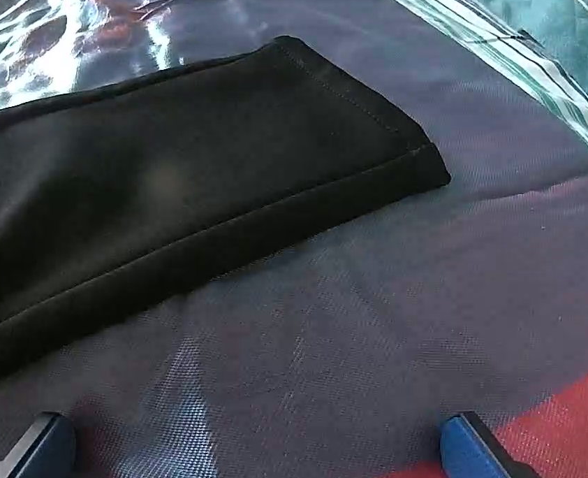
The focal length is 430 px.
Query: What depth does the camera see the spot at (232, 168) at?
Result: The depth is 15.0 cm.
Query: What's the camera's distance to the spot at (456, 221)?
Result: The camera is 14.7 cm from the spot at (456, 221).
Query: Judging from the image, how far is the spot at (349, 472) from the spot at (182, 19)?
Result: About 25.4 cm.
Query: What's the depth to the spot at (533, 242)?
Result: Maybe 14.5 cm.
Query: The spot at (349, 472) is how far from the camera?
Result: The camera is 9.2 cm from the spot at (349, 472).
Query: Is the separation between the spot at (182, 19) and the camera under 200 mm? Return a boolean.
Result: False
